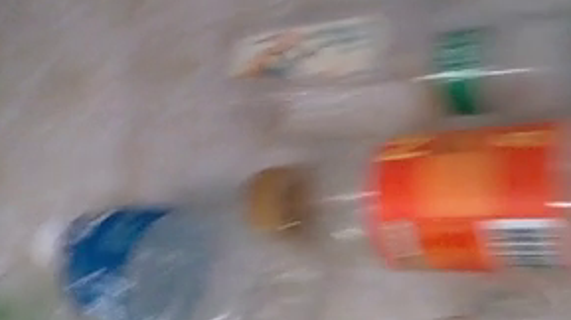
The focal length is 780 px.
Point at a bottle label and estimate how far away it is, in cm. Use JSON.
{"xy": [465, 202], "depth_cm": 29.0}
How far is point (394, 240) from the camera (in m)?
0.311
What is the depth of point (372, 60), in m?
0.351
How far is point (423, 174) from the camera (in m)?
0.304
